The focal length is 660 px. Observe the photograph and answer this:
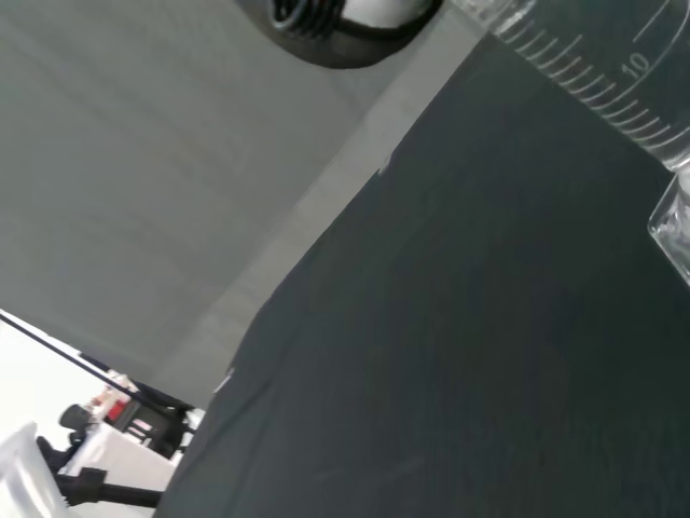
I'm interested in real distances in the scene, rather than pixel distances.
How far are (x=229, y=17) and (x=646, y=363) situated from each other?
1.499 meters

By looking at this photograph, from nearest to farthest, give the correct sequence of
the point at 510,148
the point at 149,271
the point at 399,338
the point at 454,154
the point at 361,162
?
the point at 399,338 → the point at 510,148 → the point at 454,154 → the point at 361,162 → the point at 149,271

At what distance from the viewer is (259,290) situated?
6.749ft

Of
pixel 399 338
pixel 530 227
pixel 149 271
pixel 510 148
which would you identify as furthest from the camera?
pixel 149 271

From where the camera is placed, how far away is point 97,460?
2.483m

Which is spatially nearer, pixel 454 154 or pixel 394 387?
pixel 394 387

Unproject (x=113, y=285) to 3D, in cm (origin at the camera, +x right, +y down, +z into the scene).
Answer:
(-75.1, 8.2, 212.7)

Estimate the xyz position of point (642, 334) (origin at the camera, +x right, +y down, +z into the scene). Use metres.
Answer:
(0.089, 0.022, 0.201)

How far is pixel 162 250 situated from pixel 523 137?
173.2 centimetres

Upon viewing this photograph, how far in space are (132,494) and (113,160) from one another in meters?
1.258

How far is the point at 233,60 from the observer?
5.215ft

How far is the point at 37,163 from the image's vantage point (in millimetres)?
1880

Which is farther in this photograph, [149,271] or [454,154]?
[149,271]

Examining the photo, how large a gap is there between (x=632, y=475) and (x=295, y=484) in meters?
0.245

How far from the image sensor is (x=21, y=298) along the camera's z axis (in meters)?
2.230

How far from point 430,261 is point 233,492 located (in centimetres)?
22.8

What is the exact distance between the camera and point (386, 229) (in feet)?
1.922

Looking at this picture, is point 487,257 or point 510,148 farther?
point 510,148

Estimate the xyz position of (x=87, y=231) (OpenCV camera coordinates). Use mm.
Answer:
(-784, -86, 2001)

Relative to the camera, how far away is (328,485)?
339 mm

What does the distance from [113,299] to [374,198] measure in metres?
1.651

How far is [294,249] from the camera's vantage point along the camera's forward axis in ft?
6.346

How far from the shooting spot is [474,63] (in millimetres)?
707
